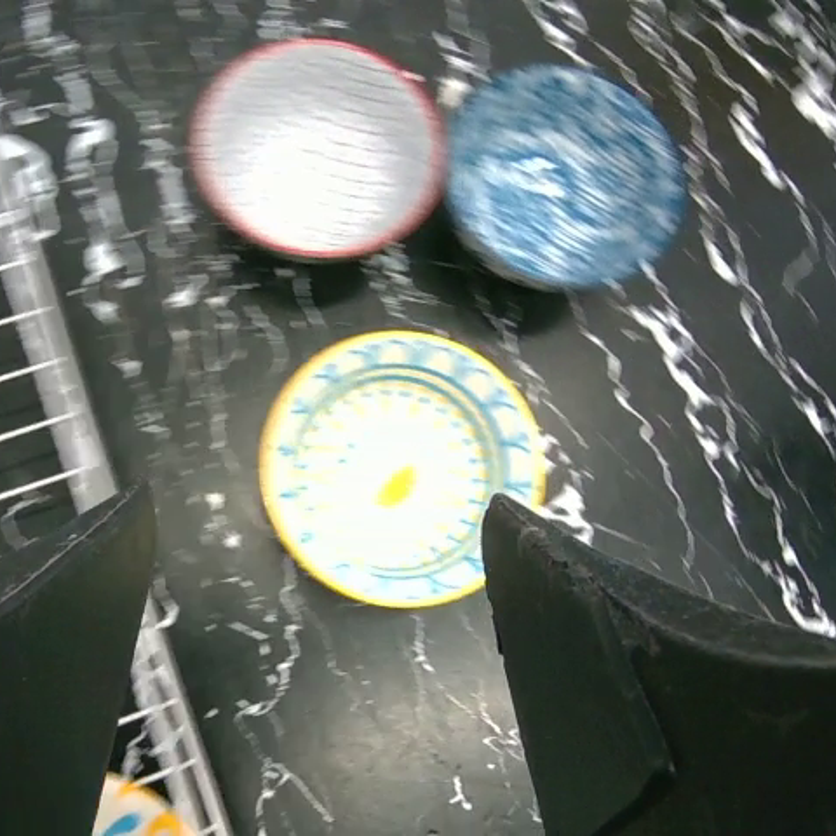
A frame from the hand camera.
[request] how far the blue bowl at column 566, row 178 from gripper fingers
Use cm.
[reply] Roughly 30.4 centimeters
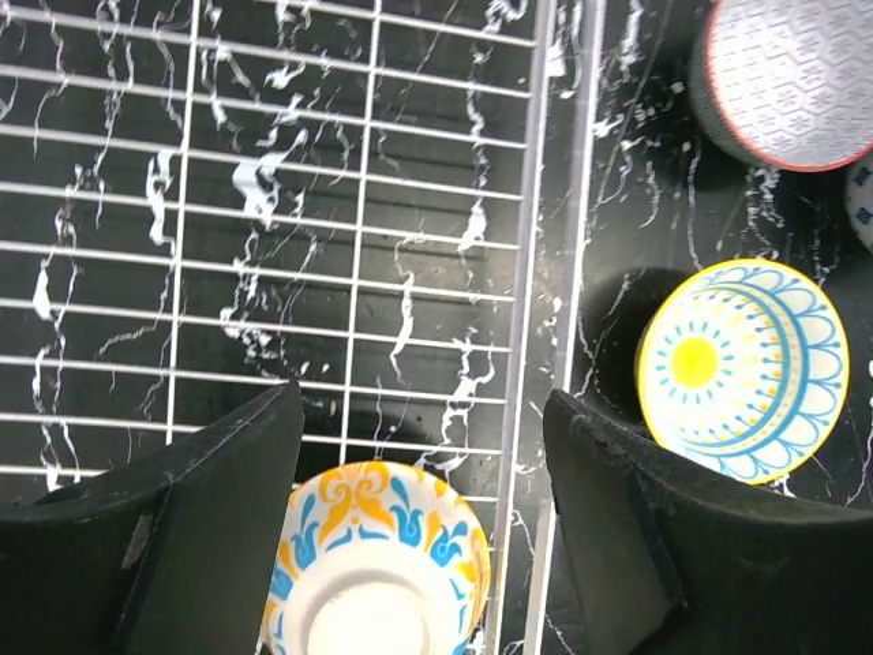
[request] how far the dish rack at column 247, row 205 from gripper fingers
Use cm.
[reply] Roughly 20.0 centimeters
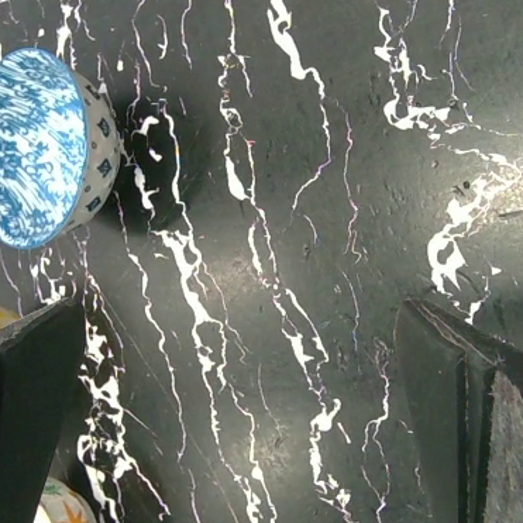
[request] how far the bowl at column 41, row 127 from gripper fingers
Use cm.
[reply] Roughly 28.6 centimeters
